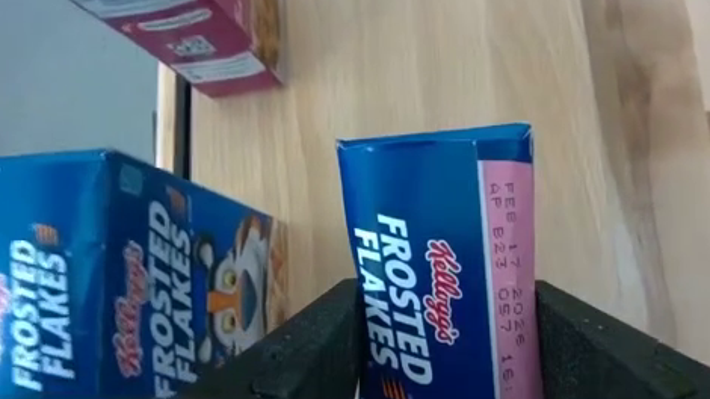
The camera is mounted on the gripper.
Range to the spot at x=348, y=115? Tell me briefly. Roughly 9.4 in.
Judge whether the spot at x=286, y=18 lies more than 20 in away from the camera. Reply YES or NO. NO
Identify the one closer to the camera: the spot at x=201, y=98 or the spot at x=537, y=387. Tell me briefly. The spot at x=537, y=387 is the nearer one.
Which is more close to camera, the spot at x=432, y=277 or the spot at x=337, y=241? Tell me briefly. That would be the spot at x=432, y=277.
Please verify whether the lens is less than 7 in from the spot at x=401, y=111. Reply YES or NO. NO
